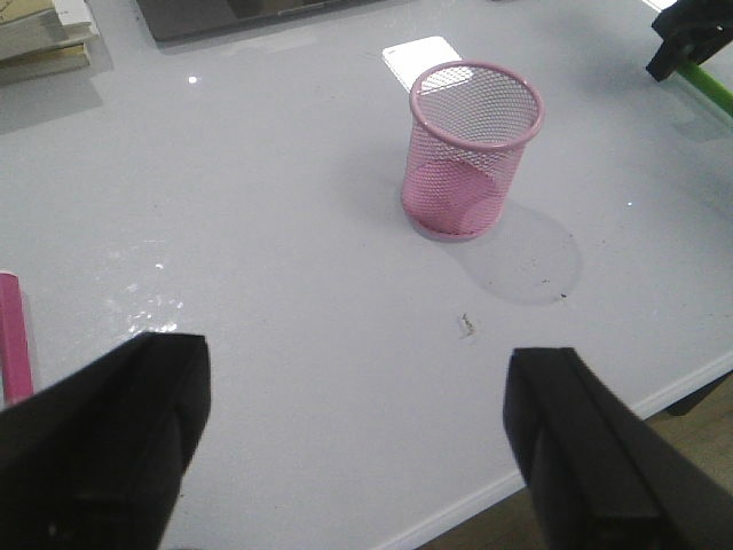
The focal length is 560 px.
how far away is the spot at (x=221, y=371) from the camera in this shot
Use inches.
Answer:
The spot at (x=221, y=371) sits about 14 inches away.
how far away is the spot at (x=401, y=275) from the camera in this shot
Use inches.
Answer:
The spot at (x=401, y=275) sits about 16 inches away.
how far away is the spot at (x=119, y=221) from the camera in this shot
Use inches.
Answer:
The spot at (x=119, y=221) sits about 17 inches away.
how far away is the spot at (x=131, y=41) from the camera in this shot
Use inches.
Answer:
The spot at (x=131, y=41) sits about 22 inches away.
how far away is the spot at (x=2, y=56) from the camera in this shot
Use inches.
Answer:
The spot at (x=2, y=56) sits about 19 inches away.
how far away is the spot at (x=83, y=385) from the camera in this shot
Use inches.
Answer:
The spot at (x=83, y=385) sits about 3 inches away.
